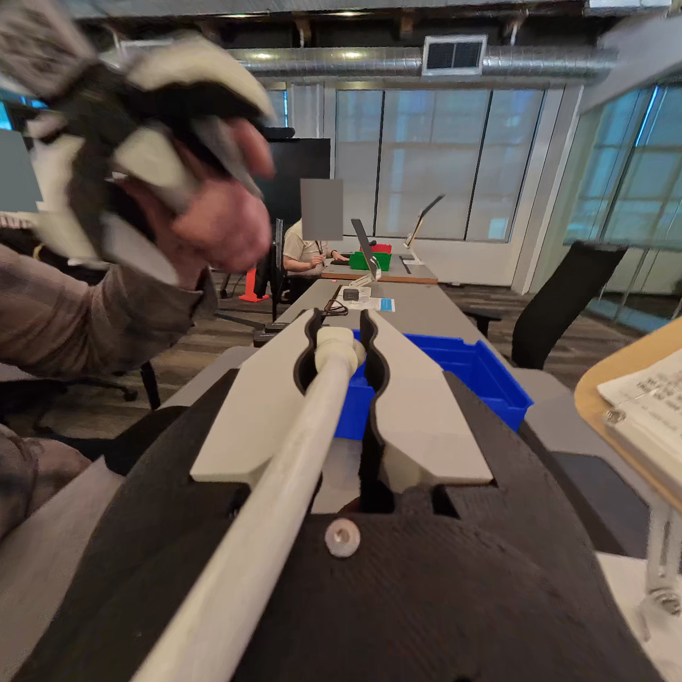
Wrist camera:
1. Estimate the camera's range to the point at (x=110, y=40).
approximately 3.67 m
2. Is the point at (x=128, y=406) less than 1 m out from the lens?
no
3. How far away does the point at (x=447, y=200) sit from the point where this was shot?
approximately 4.70 m
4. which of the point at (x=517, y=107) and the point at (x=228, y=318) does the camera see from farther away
the point at (x=517, y=107)
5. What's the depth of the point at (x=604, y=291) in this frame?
approximately 4.43 m
